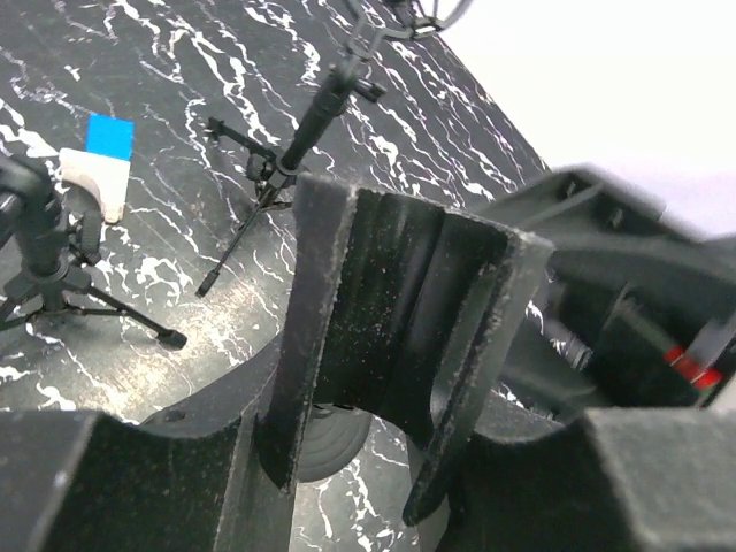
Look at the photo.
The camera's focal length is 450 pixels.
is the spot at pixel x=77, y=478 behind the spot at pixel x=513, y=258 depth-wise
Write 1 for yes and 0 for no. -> 0
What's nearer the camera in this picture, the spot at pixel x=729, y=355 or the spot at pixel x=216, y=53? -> The spot at pixel x=729, y=355.
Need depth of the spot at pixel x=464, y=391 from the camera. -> 2.7 inches.
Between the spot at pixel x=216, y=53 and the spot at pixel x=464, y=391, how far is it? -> 20.5 inches.
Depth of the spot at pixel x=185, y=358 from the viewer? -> 14.5 inches.
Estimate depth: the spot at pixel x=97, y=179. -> 13.7 inches.
